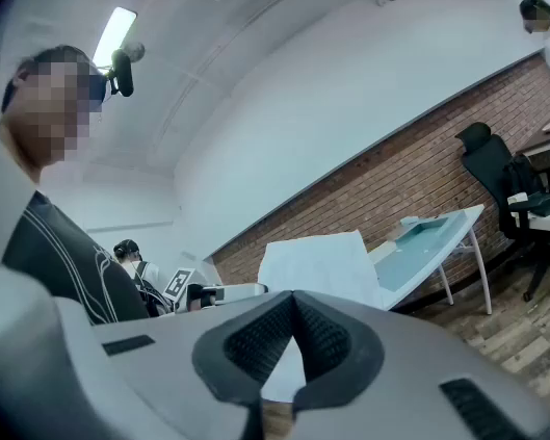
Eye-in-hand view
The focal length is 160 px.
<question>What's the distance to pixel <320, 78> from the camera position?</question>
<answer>1061 mm</answer>
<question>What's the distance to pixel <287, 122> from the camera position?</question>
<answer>1279 mm</answer>
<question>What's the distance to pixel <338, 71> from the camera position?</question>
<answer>968 mm</answer>
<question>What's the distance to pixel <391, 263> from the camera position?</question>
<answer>598 mm</answer>
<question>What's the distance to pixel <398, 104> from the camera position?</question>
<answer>774 mm</answer>
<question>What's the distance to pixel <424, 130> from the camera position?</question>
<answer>781 mm</answer>
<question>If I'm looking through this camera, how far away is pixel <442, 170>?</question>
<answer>753 mm</answer>
